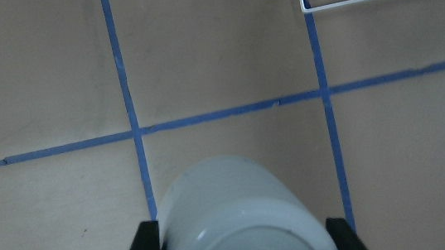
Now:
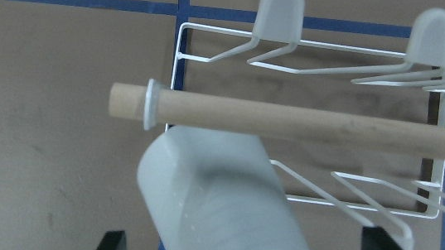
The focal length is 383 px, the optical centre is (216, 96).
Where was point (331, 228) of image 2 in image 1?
[430, 8]
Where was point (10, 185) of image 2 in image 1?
[206, 46]
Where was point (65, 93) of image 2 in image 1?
out of view
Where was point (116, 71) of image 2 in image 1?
out of view
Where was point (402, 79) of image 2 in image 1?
out of view
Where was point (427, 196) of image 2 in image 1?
out of view
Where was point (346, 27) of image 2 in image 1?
out of view
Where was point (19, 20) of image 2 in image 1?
out of view
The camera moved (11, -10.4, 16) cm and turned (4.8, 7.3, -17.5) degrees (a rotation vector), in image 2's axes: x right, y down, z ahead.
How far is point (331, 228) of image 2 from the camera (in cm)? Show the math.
Same point in image 1: (430, 8)
Lens distortion: small
Corrected for the turn = (430, 8) rotated by (-4.8, -7.3, 17.5) degrees = (379, 101)
Disparity in y = 101 - 228 = -127 px
Pixels from centre = 101 - 96 = 5 px
Depth = (focal length · move down - pixels from centre · move ahead) / disparity = (383 · (-10.4) - 5 · 16) / (-127) = (-3983.2 - 80) / (-127) = -4063.2 / (-127) = 32.0 cm
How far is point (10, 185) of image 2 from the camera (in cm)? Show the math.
Same point in image 1: (206, 46)
Lens distortion: small
Corrected for the turn = (206, 46) rotated by (-4.8, -7.3, 17.5) degrees = (168, 69)
Disparity in x = 168 - 10 = 158 px
Pixels from centre = 168 - 216 = -48 px
Depth = (focal length · move right - pixels from centre · move ahead) / disparity = (383 · 11 - (-48) · 16) / 158 = (4213 - (-768)) / 158 = 4981 / 158 = 31.5 cm
